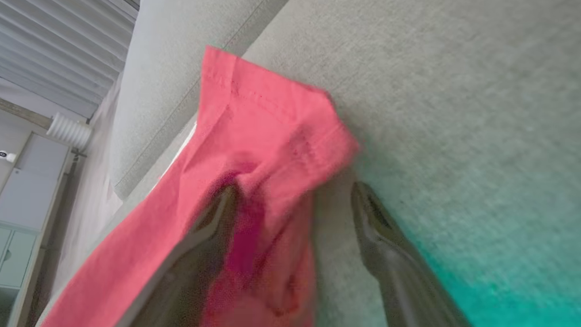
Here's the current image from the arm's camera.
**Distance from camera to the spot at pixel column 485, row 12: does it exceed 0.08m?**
yes

